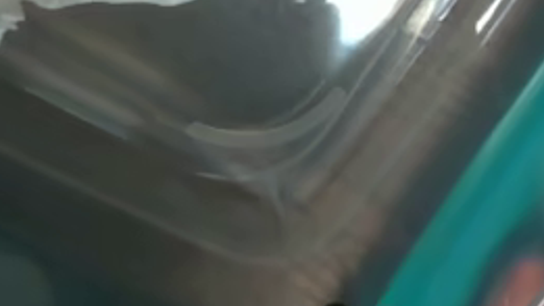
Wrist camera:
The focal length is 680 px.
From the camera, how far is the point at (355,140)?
It's roughly 17.8 cm from the lens.
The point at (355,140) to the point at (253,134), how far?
About 2.7 cm.
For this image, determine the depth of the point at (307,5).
About 16.3 cm.
